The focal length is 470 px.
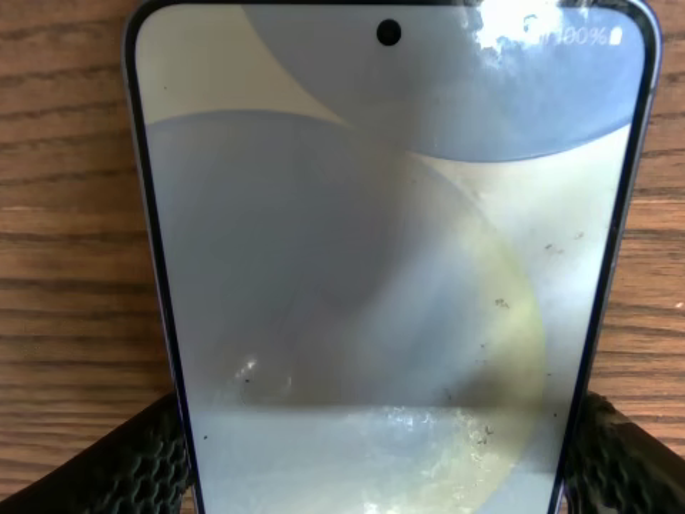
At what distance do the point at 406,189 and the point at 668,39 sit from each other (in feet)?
0.158

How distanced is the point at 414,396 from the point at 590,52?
0.060m

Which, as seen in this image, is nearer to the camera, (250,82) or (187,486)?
(250,82)

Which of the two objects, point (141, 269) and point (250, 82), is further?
point (141, 269)

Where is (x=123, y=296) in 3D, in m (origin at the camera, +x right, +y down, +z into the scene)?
(-0.042, 0.008, 0.090)

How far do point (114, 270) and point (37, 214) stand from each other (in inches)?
0.64

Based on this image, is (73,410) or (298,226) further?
(73,410)

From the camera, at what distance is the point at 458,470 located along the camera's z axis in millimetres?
89

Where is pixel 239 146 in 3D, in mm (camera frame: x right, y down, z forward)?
(-15, -16, 68)

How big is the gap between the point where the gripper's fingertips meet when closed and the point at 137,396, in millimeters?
46

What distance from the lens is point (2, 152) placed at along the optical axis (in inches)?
3.20

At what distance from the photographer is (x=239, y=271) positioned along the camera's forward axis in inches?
2.95

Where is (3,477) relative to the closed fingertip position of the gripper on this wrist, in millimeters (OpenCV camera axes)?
(-81, 17, 14)

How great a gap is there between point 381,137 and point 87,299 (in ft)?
0.213

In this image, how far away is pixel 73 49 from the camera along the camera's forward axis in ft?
0.245

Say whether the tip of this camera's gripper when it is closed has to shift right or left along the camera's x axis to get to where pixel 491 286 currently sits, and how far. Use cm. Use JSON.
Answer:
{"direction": "right", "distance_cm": 2.1}

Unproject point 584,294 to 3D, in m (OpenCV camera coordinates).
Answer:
(0.039, 0.006, 0.073)

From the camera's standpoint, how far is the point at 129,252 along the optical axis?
3.41 inches

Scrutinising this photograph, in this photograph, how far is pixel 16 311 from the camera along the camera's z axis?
0.303ft

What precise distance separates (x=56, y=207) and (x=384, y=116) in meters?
0.061

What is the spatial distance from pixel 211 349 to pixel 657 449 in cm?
7.5

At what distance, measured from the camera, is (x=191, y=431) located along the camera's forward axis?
9.0cm

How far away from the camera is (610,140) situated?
6.4cm

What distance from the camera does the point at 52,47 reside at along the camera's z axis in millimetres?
75
